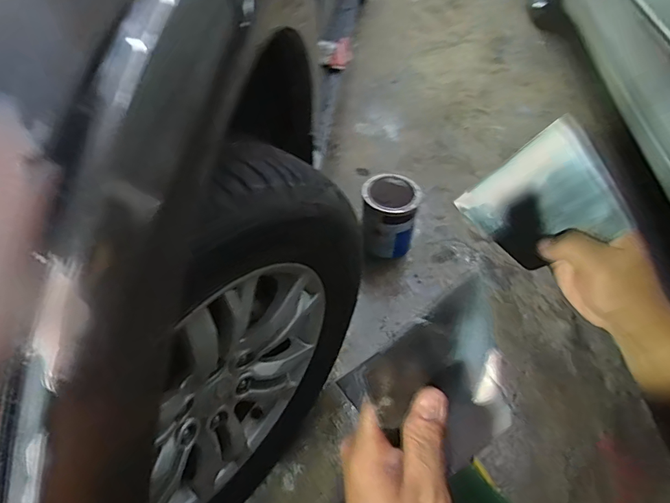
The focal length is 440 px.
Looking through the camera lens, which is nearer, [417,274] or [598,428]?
[598,428]

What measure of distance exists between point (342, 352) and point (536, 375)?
1.598 ft

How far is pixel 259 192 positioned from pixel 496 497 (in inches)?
17.43

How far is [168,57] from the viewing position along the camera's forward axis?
463 millimetres

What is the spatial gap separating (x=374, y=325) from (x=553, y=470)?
0.523 metres

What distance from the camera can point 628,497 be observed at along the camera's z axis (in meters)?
0.930

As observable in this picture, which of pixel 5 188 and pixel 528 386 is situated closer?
pixel 5 188

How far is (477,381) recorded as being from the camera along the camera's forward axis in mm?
294

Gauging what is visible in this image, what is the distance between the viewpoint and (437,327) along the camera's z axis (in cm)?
26.2

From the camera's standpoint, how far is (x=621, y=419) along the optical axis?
1097 millimetres

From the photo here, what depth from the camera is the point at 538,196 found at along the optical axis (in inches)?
14.50

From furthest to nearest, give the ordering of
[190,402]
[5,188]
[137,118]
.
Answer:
[190,402]
[137,118]
[5,188]

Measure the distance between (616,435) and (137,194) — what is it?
1128 millimetres

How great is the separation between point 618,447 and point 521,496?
0.820 ft

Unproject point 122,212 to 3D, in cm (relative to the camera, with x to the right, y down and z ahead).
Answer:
(-19.6, -3.6, 40.6)

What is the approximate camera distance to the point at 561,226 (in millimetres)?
370

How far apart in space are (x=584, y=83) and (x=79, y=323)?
9.194ft

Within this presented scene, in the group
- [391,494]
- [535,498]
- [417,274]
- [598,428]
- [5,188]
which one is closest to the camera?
[5,188]

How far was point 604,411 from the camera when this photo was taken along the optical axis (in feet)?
3.616

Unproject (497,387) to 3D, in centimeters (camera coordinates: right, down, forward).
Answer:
(10.9, 9.2, 29.6)

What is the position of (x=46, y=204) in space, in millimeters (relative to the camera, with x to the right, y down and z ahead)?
(-123, -20, 187)

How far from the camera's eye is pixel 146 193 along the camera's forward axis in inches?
17.15

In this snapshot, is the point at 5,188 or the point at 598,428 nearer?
the point at 5,188
